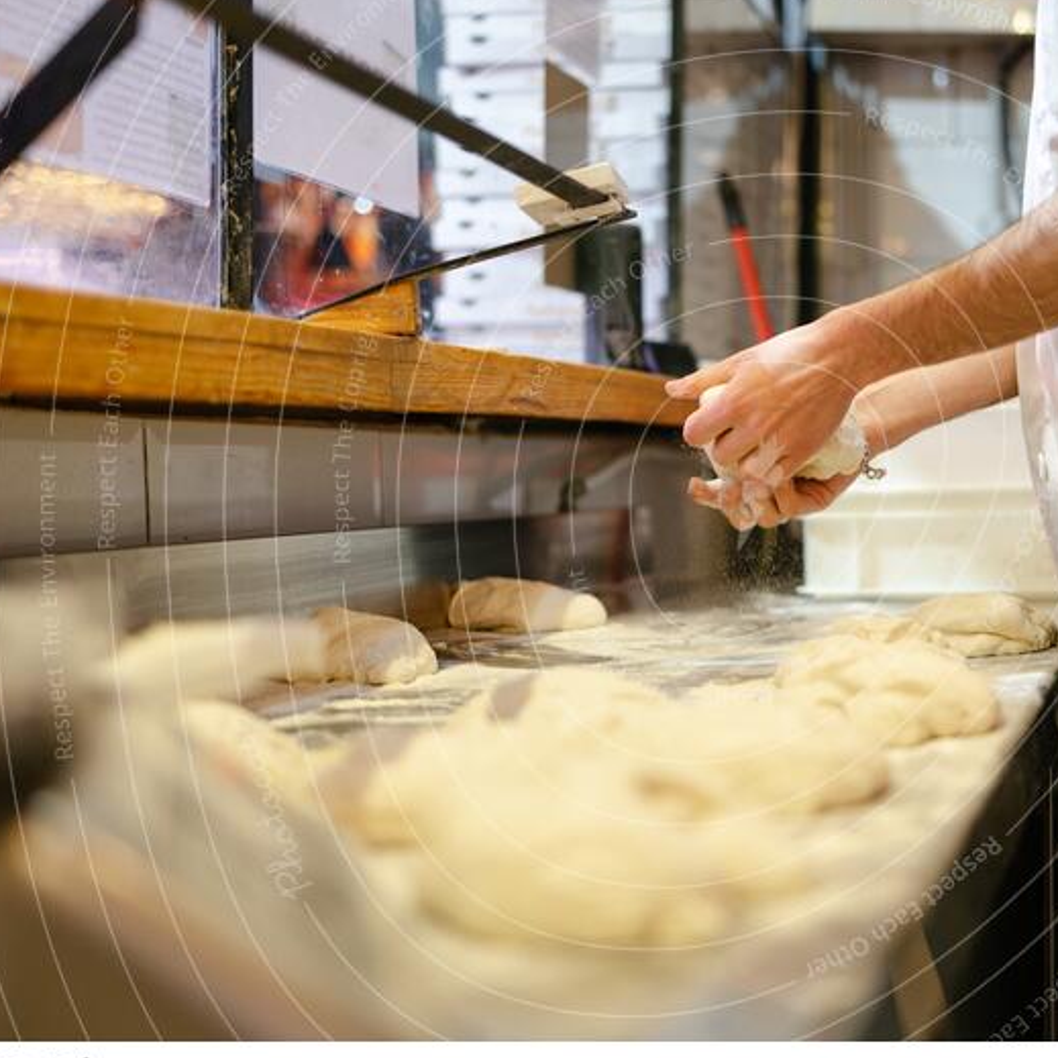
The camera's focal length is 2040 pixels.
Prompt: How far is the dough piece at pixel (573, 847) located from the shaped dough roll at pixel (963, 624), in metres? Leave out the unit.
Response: 0.65

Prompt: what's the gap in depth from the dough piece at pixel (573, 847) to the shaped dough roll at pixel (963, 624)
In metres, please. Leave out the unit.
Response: 0.58

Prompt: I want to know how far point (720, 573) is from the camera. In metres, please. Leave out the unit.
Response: 2.31

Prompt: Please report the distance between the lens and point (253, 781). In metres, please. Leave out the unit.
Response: 1.25

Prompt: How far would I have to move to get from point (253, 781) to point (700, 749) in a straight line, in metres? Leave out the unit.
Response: 0.28

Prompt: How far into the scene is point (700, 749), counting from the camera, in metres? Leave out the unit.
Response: 1.31

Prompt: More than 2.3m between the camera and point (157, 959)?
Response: No

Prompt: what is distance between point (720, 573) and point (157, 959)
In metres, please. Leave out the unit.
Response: 1.16

